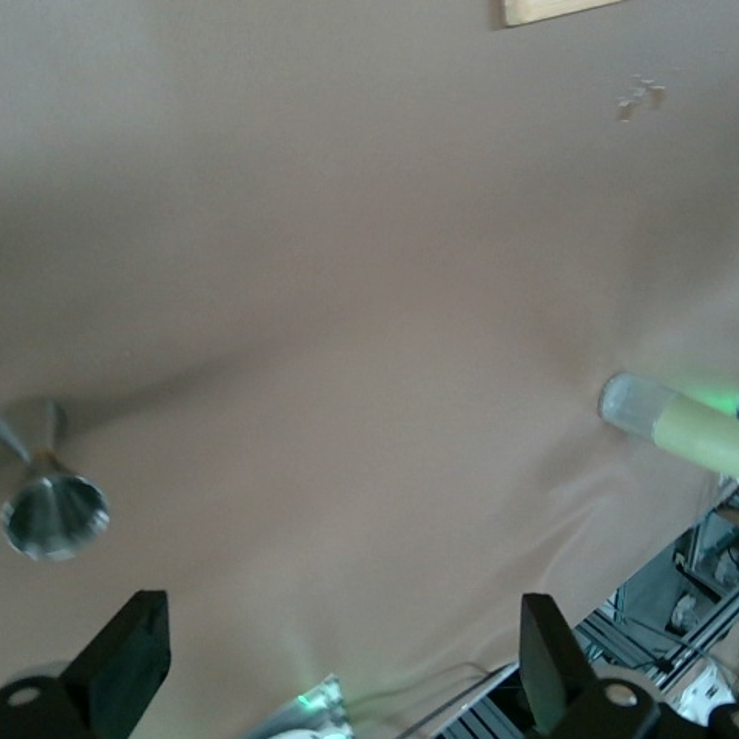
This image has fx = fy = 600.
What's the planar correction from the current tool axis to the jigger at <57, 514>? 167 millimeters left / 26 millimeters down
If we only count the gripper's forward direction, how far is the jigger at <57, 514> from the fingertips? 154 millimeters
